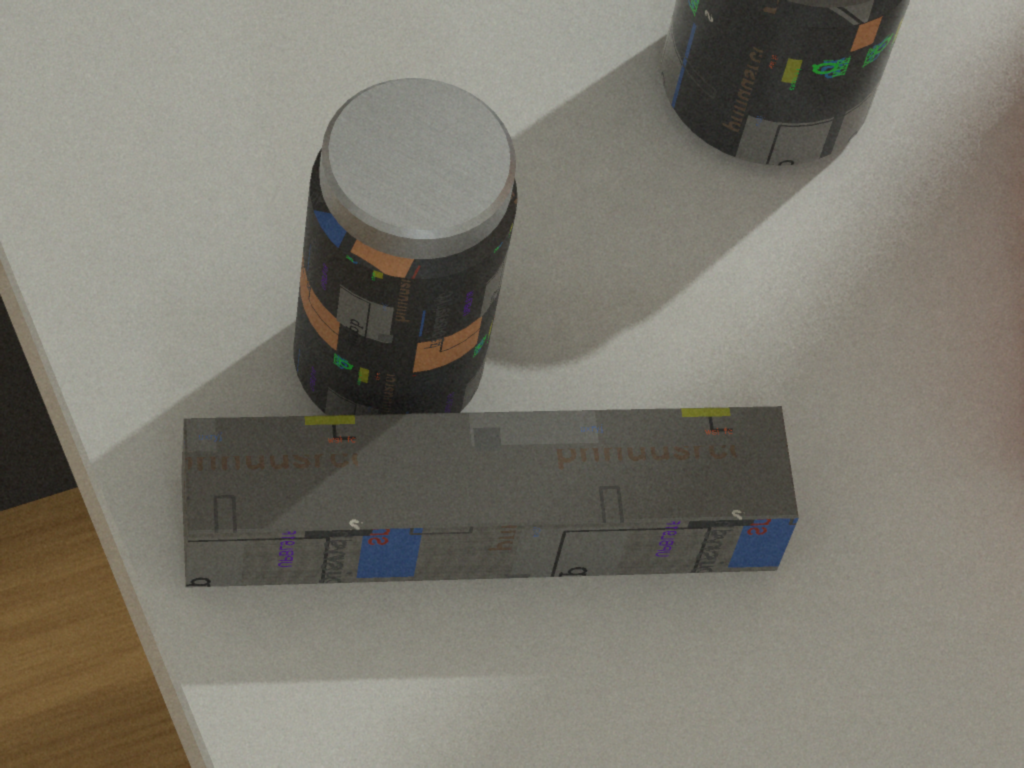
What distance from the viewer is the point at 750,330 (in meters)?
1.039

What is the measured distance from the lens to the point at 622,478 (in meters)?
0.960

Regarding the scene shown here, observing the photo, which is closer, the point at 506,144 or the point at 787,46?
the point at 506,144

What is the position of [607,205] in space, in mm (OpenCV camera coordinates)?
(33, -63, 1059)

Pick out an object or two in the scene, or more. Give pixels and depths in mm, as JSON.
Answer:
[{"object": "box", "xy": [484, 495], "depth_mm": 951}]

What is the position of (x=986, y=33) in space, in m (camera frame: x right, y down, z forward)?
(0.175, -0.130, 1.117)

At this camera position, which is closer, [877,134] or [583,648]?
[583,648]

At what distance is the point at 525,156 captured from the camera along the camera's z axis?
1.065m

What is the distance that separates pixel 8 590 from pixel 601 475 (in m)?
0.933

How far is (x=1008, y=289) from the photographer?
1.060m

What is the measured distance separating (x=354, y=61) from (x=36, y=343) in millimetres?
161

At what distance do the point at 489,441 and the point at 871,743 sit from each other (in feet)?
0.511

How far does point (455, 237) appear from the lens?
0.901 metres

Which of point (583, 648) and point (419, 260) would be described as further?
point (583, 648)

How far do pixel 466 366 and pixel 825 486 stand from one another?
13.1 centimetres

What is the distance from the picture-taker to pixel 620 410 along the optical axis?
0.972 meters

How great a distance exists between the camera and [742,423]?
38.38 inches

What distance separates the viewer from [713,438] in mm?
971
